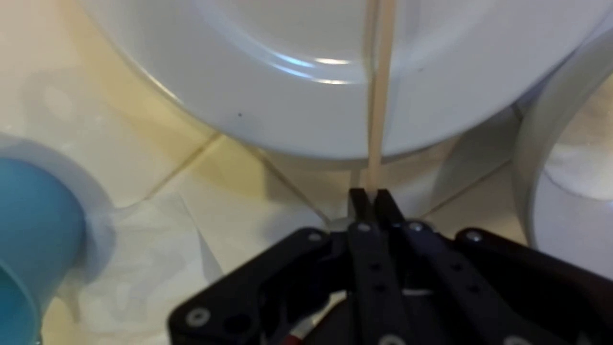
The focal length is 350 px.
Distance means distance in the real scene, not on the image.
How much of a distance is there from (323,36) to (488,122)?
0.10m

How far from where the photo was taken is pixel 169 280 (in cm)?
22.0

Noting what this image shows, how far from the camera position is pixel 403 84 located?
0.495ft

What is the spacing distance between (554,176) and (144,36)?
20.5cm

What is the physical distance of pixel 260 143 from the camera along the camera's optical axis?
15.6 centimetres

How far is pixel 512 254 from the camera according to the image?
11.0 cm

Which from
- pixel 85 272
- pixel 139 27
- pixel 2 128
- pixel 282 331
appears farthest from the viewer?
pixel 85 272

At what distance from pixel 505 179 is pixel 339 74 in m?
0.11

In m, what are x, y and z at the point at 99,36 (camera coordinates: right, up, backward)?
(-0.093, 0.061, -0.157)

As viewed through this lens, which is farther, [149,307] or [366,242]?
[149,307]

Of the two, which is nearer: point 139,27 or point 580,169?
point 139,27

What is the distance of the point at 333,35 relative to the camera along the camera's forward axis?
5.79 inches

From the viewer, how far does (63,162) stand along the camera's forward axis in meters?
0.18

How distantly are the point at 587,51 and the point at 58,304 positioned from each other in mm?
304

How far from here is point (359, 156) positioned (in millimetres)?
158

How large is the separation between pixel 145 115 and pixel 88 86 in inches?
1.10

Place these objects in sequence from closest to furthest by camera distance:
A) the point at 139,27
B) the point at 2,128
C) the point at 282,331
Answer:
the point at 282,331, the point at 139,27, the point at 2,128

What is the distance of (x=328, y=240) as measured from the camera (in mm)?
120

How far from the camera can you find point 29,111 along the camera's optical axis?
0.17 metres

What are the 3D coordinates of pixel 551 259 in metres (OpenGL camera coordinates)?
(0.074, -0.026, -0.107)

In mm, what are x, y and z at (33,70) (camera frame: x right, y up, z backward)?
(-128, 48, -163)

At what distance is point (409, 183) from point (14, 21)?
202 mm

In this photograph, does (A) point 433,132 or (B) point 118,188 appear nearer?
(A) point 433,132
